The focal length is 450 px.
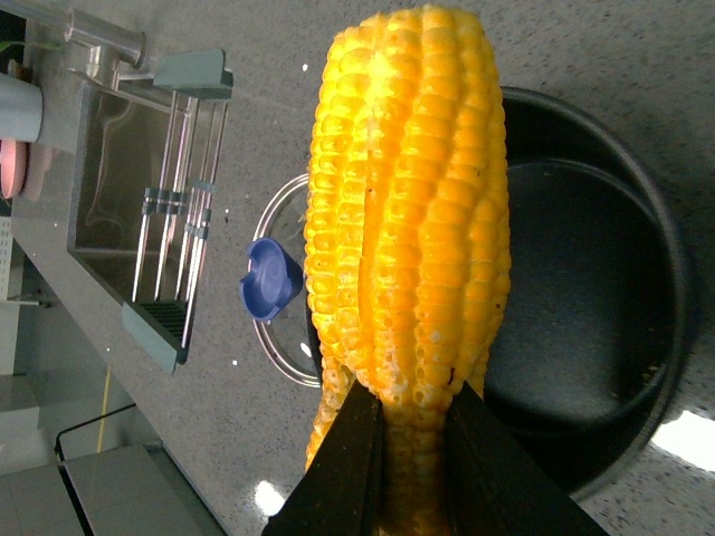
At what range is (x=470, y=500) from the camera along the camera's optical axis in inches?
2.78

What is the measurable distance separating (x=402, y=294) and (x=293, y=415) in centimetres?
32.2

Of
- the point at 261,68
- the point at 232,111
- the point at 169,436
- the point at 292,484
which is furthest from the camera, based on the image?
the point at 169,436

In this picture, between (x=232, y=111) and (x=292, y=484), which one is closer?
(x=292, y=484)

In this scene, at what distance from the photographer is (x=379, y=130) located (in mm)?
86

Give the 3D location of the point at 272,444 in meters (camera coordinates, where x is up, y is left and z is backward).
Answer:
(-0.153, 0.077, -0.396)

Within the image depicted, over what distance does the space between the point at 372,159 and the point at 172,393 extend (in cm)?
54.4

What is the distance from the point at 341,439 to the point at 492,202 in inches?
2.03

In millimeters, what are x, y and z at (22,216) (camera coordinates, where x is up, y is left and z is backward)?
(163, 949, -1247)

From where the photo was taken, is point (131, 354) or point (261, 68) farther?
point (131, 354)

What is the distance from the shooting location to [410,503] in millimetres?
83

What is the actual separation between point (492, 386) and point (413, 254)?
0.191m

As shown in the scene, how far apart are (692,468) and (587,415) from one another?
0.141 feet

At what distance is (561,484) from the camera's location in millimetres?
157

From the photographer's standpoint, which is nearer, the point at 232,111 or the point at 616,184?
the point at 616,184

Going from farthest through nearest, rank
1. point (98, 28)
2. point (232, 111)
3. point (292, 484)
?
point (98, 28) → point (232, 111) → point (292, 484)

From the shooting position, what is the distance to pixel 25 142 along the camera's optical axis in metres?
1.171

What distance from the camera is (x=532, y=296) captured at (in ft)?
0.764

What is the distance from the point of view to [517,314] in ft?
0.782

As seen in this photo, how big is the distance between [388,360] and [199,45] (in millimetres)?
536

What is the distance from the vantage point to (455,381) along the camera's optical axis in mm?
83

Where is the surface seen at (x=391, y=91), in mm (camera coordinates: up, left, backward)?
(35, -6, -86)

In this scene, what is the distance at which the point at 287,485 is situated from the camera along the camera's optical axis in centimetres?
37.9
